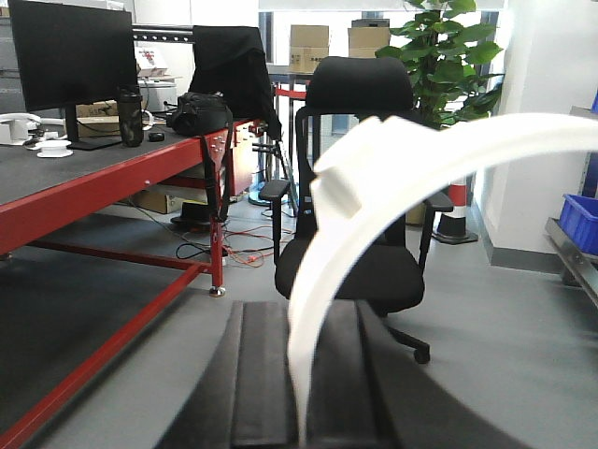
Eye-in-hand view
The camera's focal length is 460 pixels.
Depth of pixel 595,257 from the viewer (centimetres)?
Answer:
180.9 centimetres
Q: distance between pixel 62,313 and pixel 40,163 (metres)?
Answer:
0.863 metres
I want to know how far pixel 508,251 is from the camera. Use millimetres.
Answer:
2458 millimetres
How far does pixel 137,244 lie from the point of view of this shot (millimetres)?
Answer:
2699 millimetres
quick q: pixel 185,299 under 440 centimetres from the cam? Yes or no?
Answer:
yes
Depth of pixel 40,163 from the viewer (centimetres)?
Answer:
145.2 centimetres
